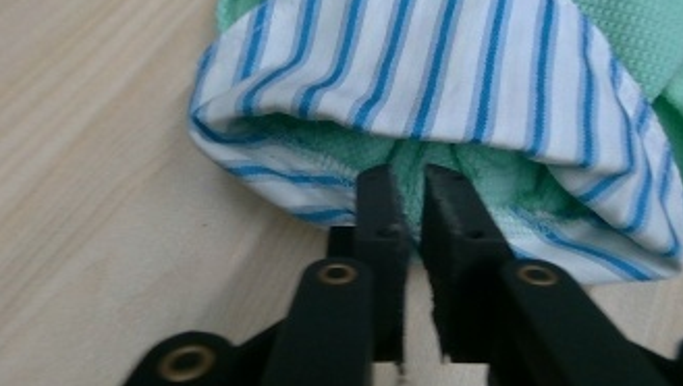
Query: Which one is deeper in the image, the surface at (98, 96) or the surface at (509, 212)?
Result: surface at (98, 96)
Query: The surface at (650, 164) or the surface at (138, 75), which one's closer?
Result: surface at (650, 164)
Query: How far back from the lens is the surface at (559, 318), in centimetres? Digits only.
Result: 6
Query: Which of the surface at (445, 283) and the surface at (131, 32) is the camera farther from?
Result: surface at (131, 32)
